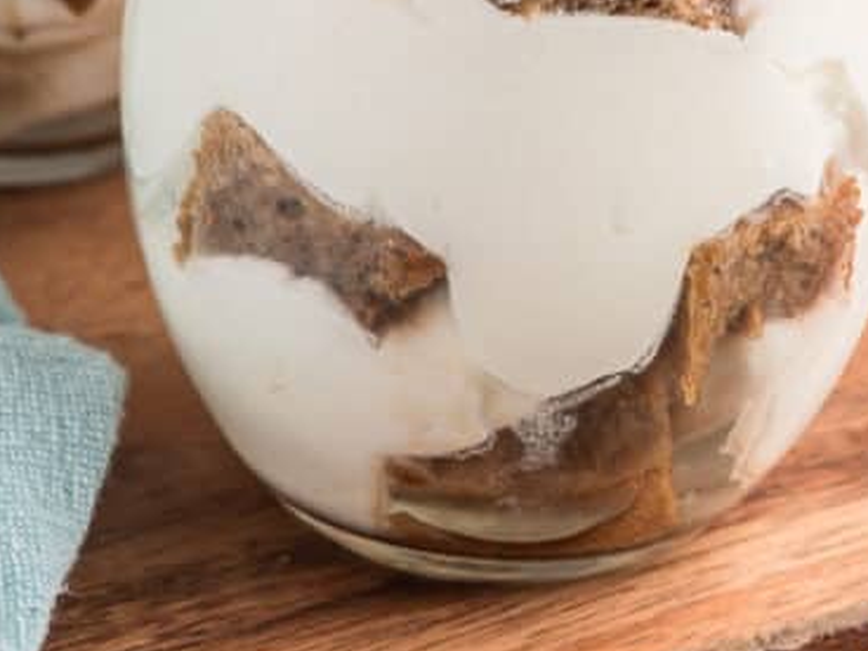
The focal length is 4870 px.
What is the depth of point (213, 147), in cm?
54.3
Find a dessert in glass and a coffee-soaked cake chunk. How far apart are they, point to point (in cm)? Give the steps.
Dessert in glass: at (522, 8), depth ≈ 51.6 cm
Coffee-soaked cake chunk: at (293, 225), depth ≈ 53.8 cm
Offset in the image plane ≈ 3.5 cm
Depth offset = 53.8 - 51.6 = 2.2 cm
Total distance = √(offset in the image plane² + depth offset²) = √(3.5² + 2.2²) = 4.1 cm
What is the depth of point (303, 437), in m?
0.554
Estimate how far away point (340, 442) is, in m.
0.551
